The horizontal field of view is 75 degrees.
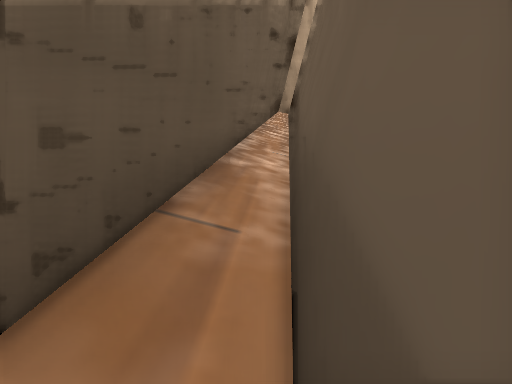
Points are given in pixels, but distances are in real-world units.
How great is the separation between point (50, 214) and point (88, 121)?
30mm

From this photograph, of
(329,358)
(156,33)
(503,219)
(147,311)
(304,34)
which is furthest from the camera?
(304,34)

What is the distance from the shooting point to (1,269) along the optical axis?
83 millimetres

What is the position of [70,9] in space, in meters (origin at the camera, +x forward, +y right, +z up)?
(0.084, -0.047, 0.046)

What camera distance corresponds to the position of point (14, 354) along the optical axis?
0.084 metres

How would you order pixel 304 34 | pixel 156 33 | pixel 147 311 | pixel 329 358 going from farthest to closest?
pixel 304 34
pixel 156 33
pixel 147 311
pixel 329 358

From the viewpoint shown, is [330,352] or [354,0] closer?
[330,352]

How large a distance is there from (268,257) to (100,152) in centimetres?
9.3

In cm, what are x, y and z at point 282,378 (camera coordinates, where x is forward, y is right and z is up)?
(9.7, 0.8, -5.4)

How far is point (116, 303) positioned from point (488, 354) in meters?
0.108

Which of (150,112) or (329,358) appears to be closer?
(329,358)

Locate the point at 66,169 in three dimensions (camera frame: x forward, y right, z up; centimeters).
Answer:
(9.9, -5.6, 0.7)

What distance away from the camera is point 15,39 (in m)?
0.070

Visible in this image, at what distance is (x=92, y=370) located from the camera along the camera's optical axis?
0.278 feet

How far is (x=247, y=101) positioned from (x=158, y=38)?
0.361m

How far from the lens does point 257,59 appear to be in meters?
0.483

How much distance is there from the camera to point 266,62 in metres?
0.630

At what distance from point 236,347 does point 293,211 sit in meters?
0.128

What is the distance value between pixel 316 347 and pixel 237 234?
11.0 cm

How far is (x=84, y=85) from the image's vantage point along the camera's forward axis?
0.319 ft

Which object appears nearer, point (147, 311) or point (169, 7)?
point (147, 311)

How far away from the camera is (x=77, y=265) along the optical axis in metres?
0.120

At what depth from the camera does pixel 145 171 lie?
0.530ft
